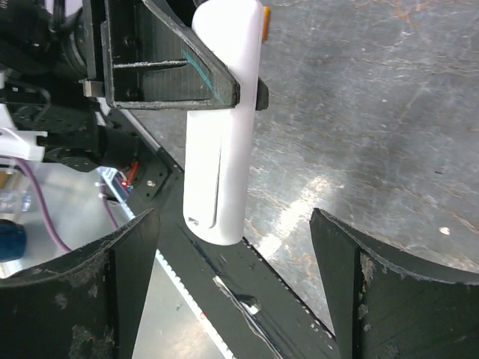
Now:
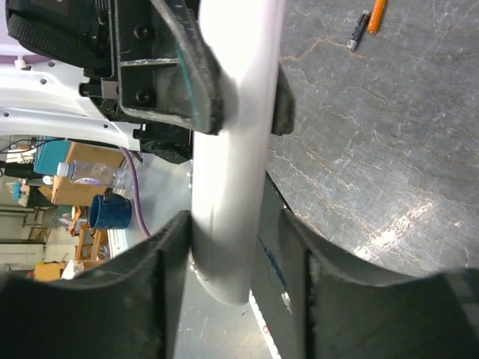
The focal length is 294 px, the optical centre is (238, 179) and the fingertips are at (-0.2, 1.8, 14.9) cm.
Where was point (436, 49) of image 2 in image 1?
[310, 55]
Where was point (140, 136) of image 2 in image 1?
[46, 143]
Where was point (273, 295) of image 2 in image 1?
[205, 282]
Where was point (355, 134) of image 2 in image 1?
[258, 126]
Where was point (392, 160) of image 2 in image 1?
[290, 144]
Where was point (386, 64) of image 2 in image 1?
[275, 66]
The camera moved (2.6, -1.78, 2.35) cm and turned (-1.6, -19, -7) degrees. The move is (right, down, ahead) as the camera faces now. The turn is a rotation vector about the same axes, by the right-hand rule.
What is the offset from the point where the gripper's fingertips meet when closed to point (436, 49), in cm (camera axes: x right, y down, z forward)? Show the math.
Match in image 1: (310, 55)
Lens distortion: too large to triangulate
Depth ≈ 26.6 cm
Right of the camera ≈ 18.3 cm
Down from the camera ≈ -12.0 cm
Offset = (right, down, depth) - fingertips = (18.3, -12.0, 26.6) - (-0.2, 1.8, 14.9) = (18.5, -13.8, 11.7) cm
Would the fingertips close on that exact spot? no
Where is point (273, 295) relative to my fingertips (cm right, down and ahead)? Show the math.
Match in image 1: (205, 282)
Lens distortion: small
Without the rotation = (205, 282) rotated by (1.6, 19, 7) degrees = (291, 275)
Disparity in y = 275 - 295 = -20 px
Pixels from centre = 275 - 179 = 96 px
Depth = (focal length · move down - pixels from centre · move ahead) / disparity = (294 · (-1.78) - 96 · 2.35) / (-20) = (-523.32 - 225.6) / (-20) = -748.92 / (-20) = 37.4 cm
Right of the camera = (x - centre x) · depth / focal length = (273 - 238) · 37.4 / 294 = 4.5 cm
Down from the camera = (y - centre y) · depth / focal length = (295 - 179) · 37.4 / 294 = 14.8 cm
Offset = (right, down, depth) - fingertips = (4.5, 14.8, 37.4) - (-0.2, 1.8, 14.9) = (4.7, 13.0, 22.5) cm
Would the fingertips close on that exact spot? no
